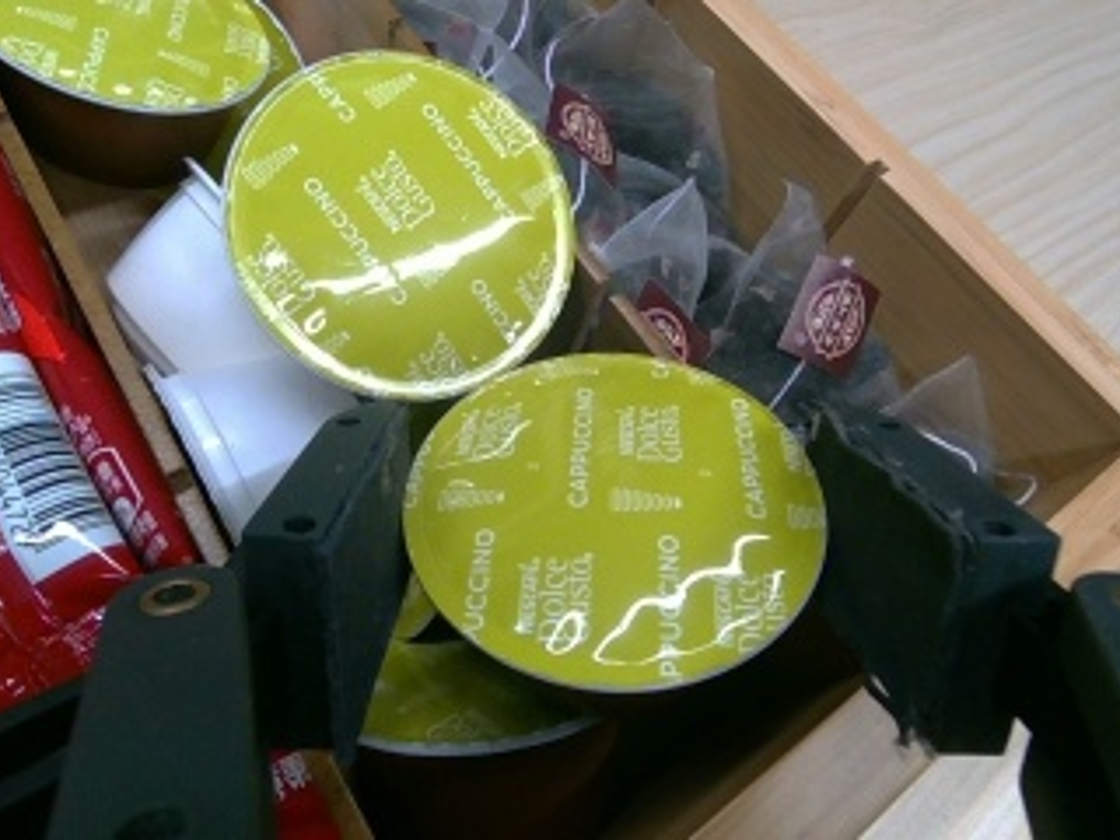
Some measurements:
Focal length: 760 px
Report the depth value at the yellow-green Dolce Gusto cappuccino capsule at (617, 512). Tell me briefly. It's about 81 millimetres away.
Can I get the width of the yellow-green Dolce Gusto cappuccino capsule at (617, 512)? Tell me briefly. 45 millimetres, roughly.
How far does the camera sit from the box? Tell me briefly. It's about 99 millimetres away.
